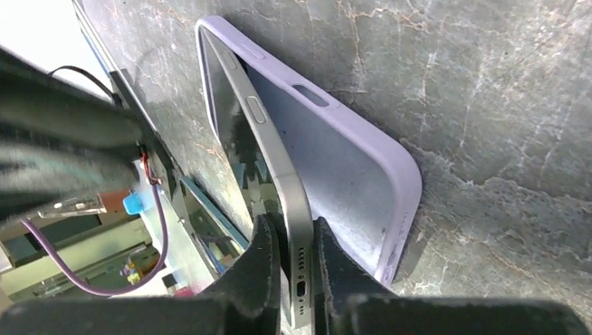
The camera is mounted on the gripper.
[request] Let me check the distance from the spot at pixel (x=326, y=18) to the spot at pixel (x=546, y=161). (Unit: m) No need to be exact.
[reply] ~0.08 m
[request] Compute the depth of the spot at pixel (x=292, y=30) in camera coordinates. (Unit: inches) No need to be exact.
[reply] Roughly 6 in from the viewpoint.
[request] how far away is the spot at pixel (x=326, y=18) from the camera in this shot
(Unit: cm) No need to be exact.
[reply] About 14 cm.
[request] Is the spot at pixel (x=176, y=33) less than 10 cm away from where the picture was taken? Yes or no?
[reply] No
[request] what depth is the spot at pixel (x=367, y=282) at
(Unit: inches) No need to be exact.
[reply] 3 in.
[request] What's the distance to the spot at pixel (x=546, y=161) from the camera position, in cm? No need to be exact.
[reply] Looks like 9 cm.
